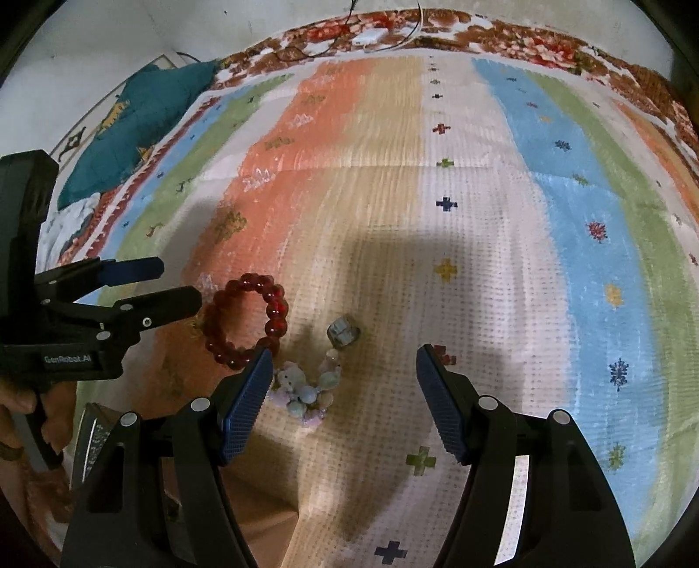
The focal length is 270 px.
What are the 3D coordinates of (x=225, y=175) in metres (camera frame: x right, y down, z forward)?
(-0.150, -0.135, 0.284)

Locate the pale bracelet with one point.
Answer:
(305, 388)

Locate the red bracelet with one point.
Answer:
[275,306]

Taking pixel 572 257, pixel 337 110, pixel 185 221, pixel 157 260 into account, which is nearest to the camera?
pixel 572 257

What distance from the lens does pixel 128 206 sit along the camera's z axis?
35.0cm

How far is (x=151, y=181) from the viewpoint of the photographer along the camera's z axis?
0.365 m

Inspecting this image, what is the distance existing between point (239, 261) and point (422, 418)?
0.176 meters

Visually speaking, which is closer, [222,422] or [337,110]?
[222,422]

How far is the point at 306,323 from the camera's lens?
0.554ft

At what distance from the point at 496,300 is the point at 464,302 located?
2.1 cm

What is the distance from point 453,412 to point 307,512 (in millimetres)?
111

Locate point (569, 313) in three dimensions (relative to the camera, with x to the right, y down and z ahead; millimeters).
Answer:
(142, 17, 128)

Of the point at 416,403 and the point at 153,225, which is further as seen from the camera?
the point at 153,225

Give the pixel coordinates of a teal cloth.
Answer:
(140, 127)

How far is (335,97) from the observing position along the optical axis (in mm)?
331

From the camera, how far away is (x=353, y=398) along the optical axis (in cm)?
14.0

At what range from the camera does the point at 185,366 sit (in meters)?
0.172

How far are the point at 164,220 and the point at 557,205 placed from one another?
419mm

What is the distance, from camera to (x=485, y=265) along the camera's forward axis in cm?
15.9

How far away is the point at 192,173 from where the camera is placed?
31.8 cm
